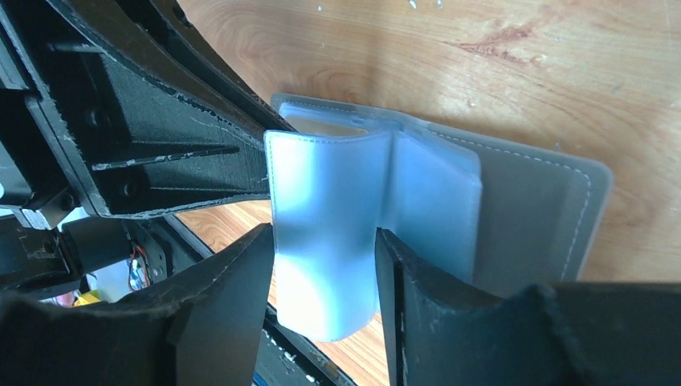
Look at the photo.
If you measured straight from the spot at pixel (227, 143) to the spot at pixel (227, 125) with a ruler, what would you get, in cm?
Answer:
0.8
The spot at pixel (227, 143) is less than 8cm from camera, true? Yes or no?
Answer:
No
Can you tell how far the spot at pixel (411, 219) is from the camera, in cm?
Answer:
13.5
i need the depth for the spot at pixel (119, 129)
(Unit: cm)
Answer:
12.4
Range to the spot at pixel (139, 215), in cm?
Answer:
13.6
